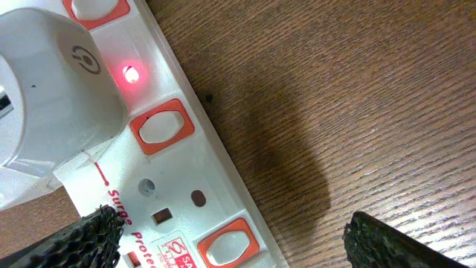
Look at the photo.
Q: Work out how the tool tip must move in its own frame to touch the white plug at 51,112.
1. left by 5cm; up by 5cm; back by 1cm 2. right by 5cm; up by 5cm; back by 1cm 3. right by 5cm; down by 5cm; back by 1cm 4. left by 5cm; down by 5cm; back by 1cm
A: 1. left by 5cm; up by 5cm; back by 1cm
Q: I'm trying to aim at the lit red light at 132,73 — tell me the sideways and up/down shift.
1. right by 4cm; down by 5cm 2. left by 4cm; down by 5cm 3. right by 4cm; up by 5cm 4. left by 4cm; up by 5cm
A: 4. left by 4cm; up by 5cm
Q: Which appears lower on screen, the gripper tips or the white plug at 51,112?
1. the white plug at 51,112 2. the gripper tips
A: 2. the gripper tips
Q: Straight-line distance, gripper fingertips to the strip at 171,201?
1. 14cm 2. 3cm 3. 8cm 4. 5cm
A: 2. 3cm
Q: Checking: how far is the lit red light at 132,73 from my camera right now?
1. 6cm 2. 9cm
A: 2. 9cm
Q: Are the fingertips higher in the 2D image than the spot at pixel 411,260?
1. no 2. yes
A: 2. yes
